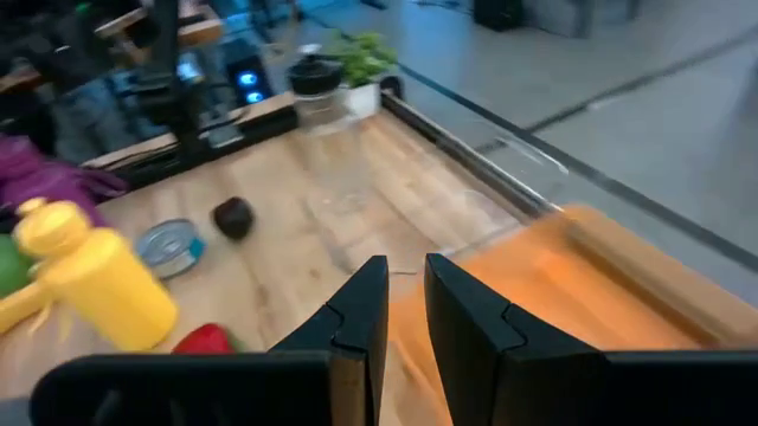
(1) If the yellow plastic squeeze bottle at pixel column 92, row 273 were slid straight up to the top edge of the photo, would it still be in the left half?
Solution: yes
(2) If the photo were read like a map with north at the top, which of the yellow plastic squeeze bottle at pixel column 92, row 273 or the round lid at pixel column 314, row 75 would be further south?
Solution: the yellow plastic squeeze bottle
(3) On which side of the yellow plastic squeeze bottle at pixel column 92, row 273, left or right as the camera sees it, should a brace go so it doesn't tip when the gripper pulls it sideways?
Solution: right
